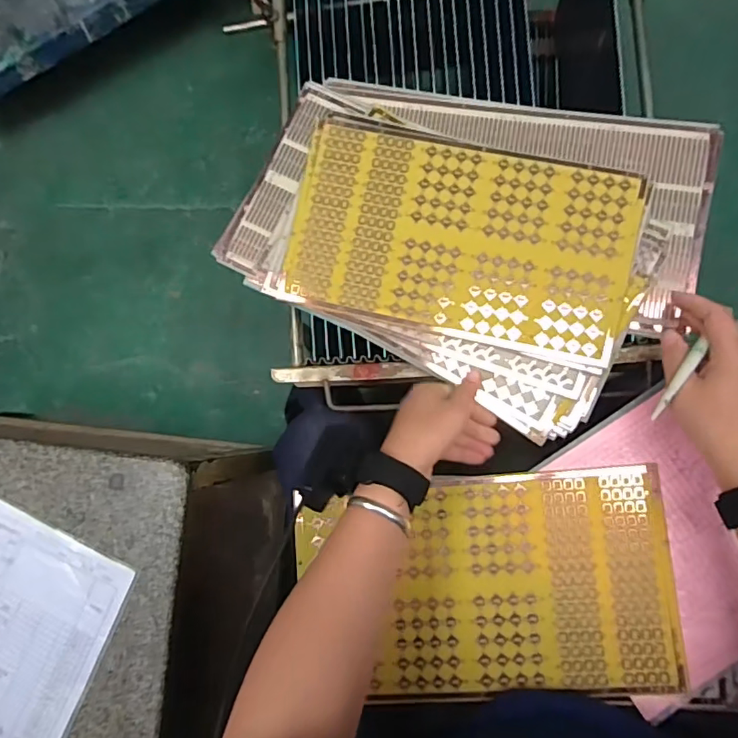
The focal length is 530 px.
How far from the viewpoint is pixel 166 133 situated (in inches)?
44.49

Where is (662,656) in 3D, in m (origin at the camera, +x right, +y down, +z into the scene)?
(0.242, 0.238, 0.411)

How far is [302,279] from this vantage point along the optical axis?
518 mm

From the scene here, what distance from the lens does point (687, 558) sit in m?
0.42

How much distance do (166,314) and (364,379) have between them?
67.1 centimetres

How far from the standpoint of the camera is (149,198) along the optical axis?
1.11 meters

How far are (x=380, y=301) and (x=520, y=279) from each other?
133 millimetres

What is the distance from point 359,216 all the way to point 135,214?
75.5 centimetres

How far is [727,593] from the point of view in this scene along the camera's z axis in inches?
16.34

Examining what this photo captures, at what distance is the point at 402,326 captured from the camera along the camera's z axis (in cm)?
50.8

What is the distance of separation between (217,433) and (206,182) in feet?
1.63

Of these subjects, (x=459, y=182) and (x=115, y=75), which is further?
(x=115, y=75)

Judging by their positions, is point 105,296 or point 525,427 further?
point 105,296

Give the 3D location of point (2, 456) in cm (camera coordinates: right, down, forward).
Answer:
(-34.4, 8.3, 50.8)

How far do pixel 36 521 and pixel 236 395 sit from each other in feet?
1.82

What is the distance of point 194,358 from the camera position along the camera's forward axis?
3.379 ft

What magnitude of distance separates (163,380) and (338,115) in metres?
0.69

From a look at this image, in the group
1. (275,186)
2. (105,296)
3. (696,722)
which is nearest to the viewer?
(696,722)

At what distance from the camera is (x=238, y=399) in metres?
1.04

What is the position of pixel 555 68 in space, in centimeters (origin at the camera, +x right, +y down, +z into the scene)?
(26.5, -42.4, 76.5)

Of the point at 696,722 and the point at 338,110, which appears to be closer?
the point at 696,722

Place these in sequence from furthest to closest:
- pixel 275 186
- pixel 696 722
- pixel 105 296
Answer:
pixel 105 296 > pixel 275 186 > pixel 696 722

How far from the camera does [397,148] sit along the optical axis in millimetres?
525
